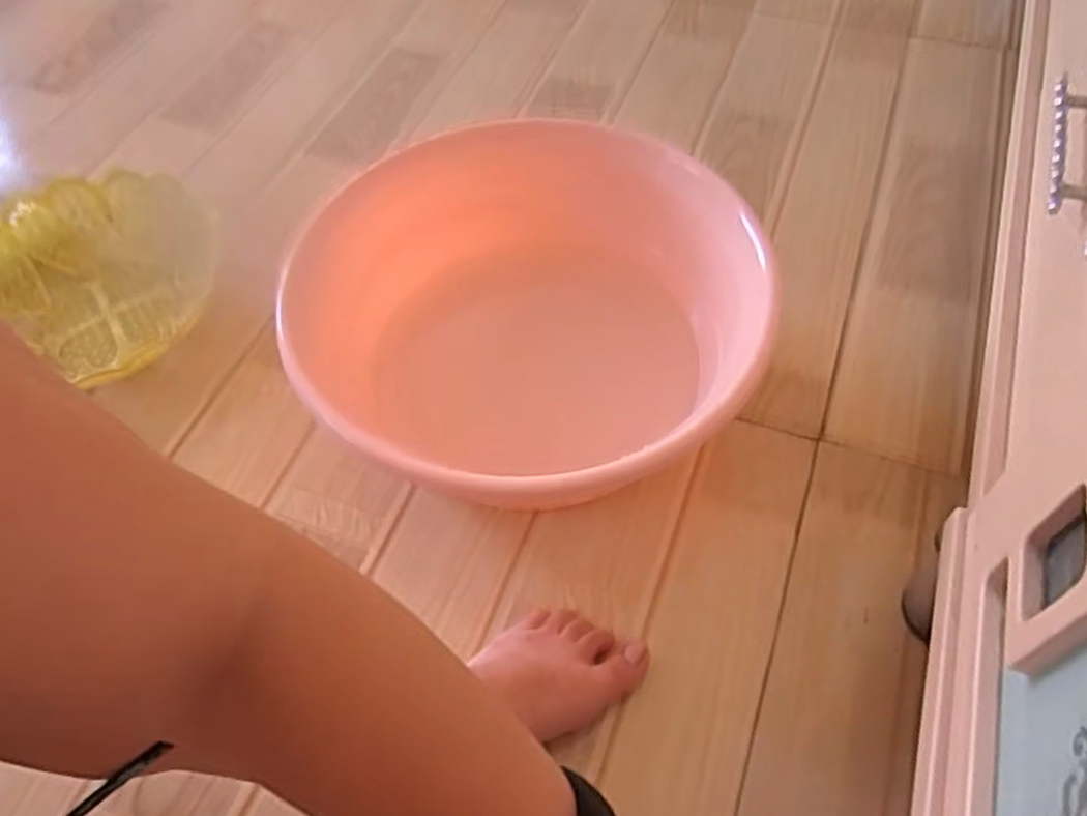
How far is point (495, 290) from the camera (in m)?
0.556
